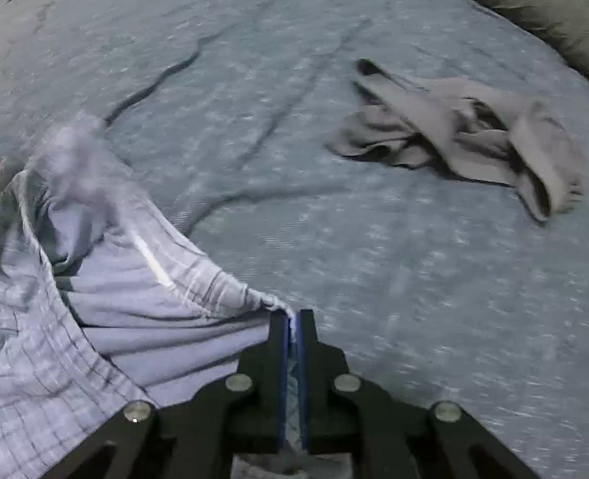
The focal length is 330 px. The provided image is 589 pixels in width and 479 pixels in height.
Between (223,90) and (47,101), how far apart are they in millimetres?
165

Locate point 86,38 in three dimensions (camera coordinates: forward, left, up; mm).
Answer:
(247, 226, 218)

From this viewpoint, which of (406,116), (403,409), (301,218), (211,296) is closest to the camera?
(403,409)

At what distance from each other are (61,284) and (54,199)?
0.051m

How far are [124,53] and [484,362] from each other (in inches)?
14.54

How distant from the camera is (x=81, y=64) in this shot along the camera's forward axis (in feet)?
0.742

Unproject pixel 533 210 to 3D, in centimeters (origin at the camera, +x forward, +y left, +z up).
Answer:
(20.1, -18.6, 2.2)

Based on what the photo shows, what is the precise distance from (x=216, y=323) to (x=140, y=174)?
10.9cm

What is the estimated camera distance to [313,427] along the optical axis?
2.50 inches

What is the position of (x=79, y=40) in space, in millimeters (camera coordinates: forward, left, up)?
(245, 234, 216)

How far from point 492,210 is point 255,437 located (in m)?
0.213

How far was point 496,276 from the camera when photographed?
0.176 metres

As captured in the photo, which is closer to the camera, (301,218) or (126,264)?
(126,264)

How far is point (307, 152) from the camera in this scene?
20.2 centimetres

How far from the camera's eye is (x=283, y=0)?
12.06 inches

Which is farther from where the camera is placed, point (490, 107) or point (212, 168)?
point (490, 107)

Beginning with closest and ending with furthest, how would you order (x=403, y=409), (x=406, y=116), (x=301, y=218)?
(x=403, y=409) → (x=301, y=218) → (x=406, y=116)

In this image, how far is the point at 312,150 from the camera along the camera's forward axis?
0.203 m

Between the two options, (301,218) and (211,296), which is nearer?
(211,296)

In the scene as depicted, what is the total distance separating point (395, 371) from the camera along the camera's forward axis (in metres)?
0.147

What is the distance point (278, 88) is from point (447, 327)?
7.89 inches

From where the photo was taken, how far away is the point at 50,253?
144mm

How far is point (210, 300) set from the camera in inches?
5.40
